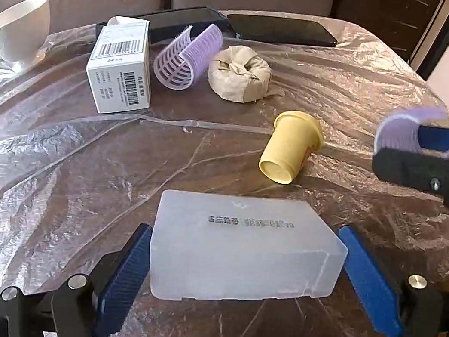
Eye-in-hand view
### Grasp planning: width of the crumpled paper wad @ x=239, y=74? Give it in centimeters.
5.1 cm

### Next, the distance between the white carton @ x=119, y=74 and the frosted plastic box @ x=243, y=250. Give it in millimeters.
147 mm

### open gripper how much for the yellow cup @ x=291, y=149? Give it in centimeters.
2.7 cm

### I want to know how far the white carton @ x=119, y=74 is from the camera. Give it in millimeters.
162 mm

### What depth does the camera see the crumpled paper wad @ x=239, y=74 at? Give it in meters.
0.198 m

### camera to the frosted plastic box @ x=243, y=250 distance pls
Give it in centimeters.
8.7 cm

